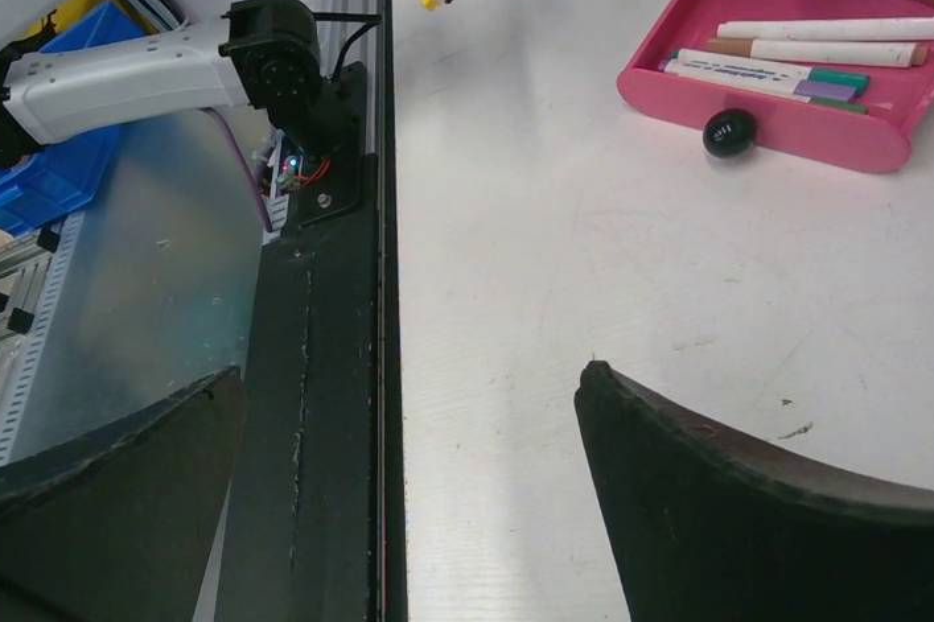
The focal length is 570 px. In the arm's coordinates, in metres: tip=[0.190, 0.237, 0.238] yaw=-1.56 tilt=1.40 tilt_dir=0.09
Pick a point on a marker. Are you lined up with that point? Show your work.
Marker: pixel (883, 54)
Spot straight below the gripper: (592, 509)
Gap right in the image ≈ 0.213 m
Gap up in the image ≈ 0.239 m
Image right, in the arm's axes = (cos(yaw), sin(yaw)) = (cos(-1.56), sin(-1.56)) = (0.011, -1.000)
Image up, in the arm's axes = (-sin(yaw), cos(yaw)) = (1.000, 0.011)
Move = gap right · image right + gap up · image up = 0.213 · (0.011, -1.000) + 0.239 · (1.000, 0.011) = (0.241, -0.210) m
Goal = tip + move = (0.190, 0.237) + (0.241, -0.210) = (0.431, 0.027) m
Distance to move = √(0.241² + (-0.210)²) = 0.320 m
Lined up (within 0.02 m)? 0.320 ≥ 0.02, so no
